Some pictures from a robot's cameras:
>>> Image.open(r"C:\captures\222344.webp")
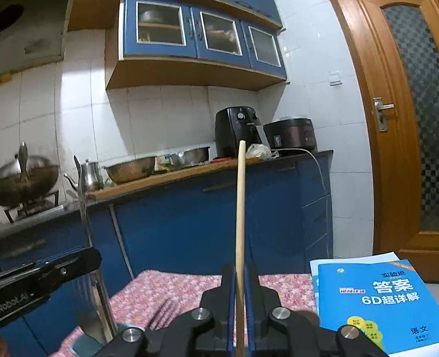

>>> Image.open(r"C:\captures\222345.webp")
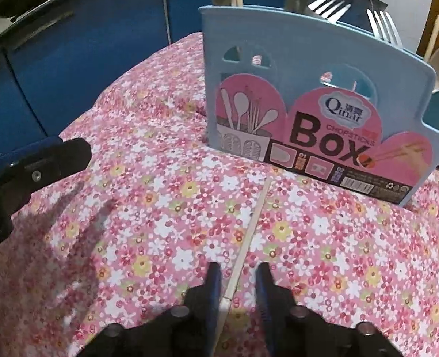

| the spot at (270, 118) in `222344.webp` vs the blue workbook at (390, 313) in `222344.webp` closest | The blue workbook at (390, 313) in `222344.webp` |
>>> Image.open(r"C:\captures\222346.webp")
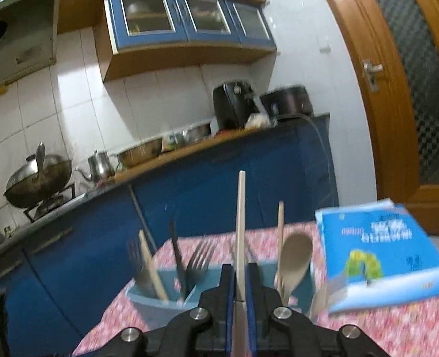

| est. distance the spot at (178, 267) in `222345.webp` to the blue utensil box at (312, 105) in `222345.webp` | 12.5 centimeters |
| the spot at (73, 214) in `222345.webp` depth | 15.1 centimeters |
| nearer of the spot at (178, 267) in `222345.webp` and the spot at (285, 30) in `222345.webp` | The spot at (285, 30) in `222345.webp` |
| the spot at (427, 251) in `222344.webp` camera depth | 76.9 centimeters |
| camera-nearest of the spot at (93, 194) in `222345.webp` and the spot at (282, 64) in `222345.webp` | The spot at (282, 64) in `222345.webp` |
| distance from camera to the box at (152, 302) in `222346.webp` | 18.0 centimeters |
